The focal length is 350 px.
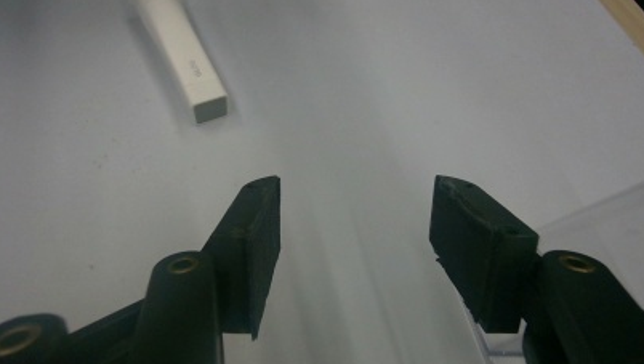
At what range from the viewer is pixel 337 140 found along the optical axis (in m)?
0.200

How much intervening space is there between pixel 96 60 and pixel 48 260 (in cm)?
11.3

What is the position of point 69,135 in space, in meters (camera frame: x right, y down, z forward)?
(-0.127, -0.023, 0.174)

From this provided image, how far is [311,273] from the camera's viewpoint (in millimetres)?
165

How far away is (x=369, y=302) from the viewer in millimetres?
163

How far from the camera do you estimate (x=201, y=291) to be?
60mm

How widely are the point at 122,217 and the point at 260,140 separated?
0.077 meters

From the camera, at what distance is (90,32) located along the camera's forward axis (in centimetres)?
20.3

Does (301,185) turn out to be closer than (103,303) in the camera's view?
No

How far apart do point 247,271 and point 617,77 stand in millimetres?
337

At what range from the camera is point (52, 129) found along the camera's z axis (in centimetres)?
17.4

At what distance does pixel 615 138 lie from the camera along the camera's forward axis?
24.1 centimetres

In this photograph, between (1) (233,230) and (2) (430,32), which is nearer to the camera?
(1) (233,230)

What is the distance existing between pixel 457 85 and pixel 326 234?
14.3 centimetres

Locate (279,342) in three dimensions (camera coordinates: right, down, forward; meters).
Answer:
(-0.018, 0.069, 0.150)

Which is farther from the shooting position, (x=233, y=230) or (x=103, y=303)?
(x=103, y=303)

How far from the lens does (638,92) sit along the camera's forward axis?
269mm
